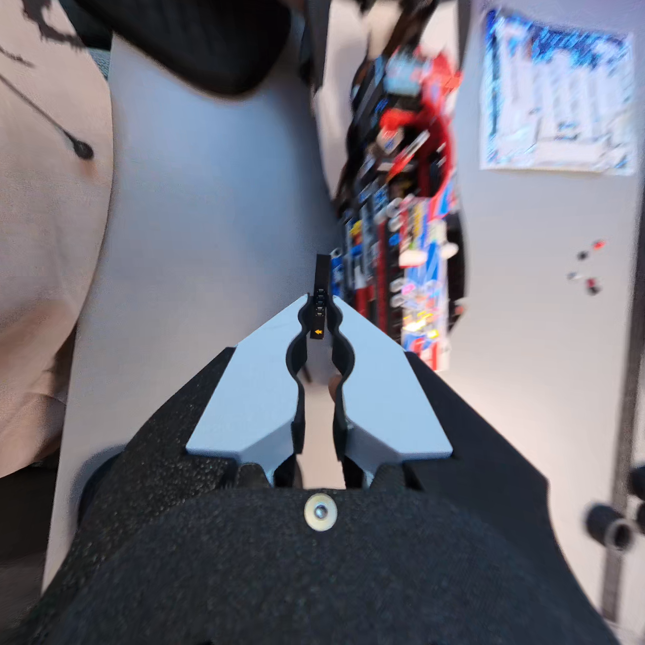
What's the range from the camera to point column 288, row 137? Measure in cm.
around 26 centimeters
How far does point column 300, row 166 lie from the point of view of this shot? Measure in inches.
around 10 inches
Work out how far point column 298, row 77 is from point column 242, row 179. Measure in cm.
around 12 centimeters
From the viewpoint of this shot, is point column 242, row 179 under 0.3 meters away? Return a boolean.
true
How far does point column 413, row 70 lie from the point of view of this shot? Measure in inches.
around 6 inches
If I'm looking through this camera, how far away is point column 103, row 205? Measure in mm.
around 228 millimeters
